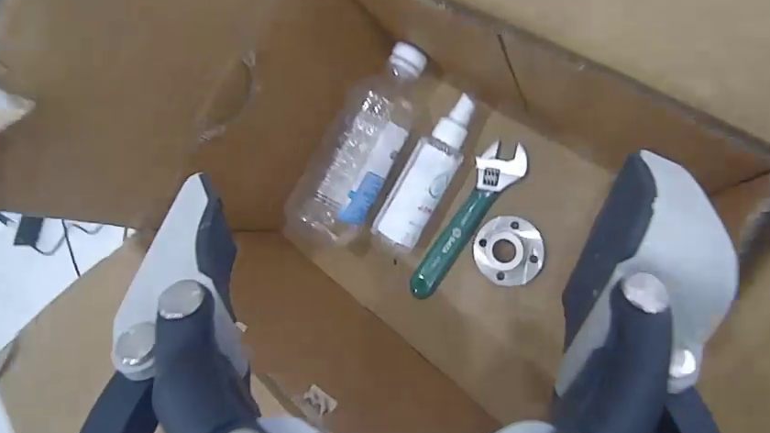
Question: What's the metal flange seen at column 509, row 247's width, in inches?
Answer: 2.3

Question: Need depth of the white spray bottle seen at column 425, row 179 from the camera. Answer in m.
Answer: 0.352

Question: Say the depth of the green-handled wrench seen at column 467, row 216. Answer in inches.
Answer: 14.2

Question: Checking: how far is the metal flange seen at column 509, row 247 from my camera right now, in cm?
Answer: 35.2

